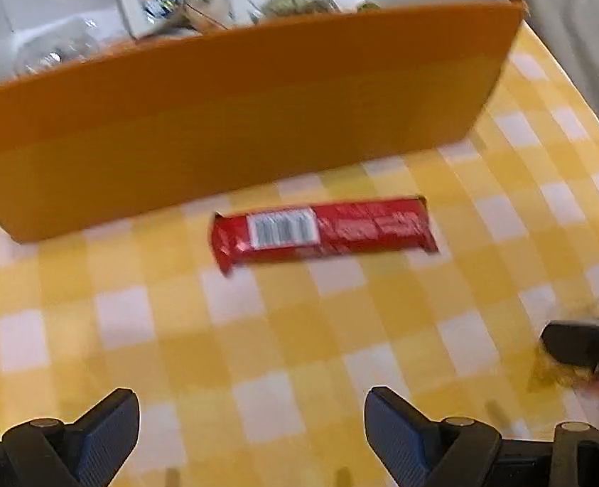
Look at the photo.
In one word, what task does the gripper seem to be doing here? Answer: Grasping
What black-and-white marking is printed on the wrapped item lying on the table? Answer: It has a barcode printed on a white patch.
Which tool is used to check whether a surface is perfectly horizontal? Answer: A spirit level is used to check whether a surface is horizontal.
What's the distance from my viewpoint to the orange box at [222, 117]? No need to be exact. Write numbers in words. Answer: Twenty-four centimetres
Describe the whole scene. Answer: A small wrapped red packet lies on a yellow and white checked tablecloth, in front of an orange box with various items inside. Dark gripper fingers reach in from the bottom of the view.
From the camera, how far is point [317, 81]? No need to be exact. Write numbers in words. Answer: Twenty-four centimetres
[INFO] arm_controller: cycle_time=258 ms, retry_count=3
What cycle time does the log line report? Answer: The log line reports a cycle time of 258 ms.
